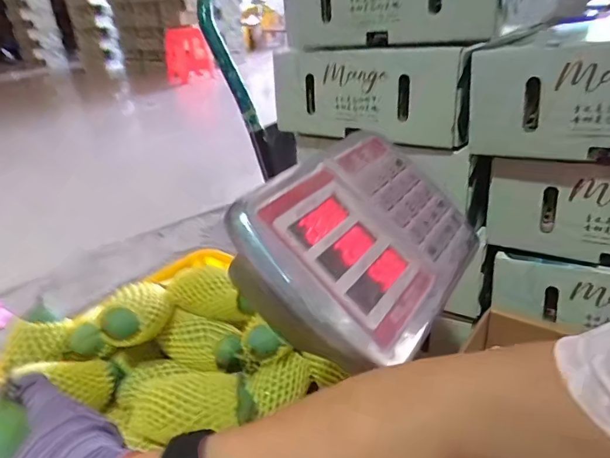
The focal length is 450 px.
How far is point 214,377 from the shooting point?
51.4 centimetres

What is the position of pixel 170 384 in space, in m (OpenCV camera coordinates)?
(-0.151, 0.175, 0.509)

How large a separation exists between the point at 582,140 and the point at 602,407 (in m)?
0.36

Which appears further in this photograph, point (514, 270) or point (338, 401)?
point (514, 270)

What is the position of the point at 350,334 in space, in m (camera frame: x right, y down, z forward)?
(0.031, 0.070, 0.303)

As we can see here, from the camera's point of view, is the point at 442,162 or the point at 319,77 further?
the point at 319,77

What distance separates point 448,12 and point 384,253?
32.6 cm

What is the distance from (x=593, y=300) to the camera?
1.730 ft

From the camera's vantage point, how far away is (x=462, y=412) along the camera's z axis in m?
0.22

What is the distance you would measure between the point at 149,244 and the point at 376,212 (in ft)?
4.01

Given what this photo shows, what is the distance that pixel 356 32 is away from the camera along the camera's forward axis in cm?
57.9

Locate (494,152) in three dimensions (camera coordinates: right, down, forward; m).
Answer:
(0.223, -0.090, 0.532)

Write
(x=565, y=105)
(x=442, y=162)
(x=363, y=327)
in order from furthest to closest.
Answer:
1. (x=442, y=162)
2. (x=565, y=105)
3. (x=363, y=327)

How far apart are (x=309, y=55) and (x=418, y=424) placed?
526 mm

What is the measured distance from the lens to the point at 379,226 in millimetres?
383

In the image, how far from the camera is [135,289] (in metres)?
0.59

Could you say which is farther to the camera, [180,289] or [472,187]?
[180,289]

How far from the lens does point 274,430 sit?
0.24 meters

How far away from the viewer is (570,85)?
45.0cm

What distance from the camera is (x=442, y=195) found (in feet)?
1.48

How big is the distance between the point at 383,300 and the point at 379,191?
0.365ft

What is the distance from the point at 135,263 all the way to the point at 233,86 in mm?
830

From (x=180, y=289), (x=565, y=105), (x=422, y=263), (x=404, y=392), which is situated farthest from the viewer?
(x=180, y=289)
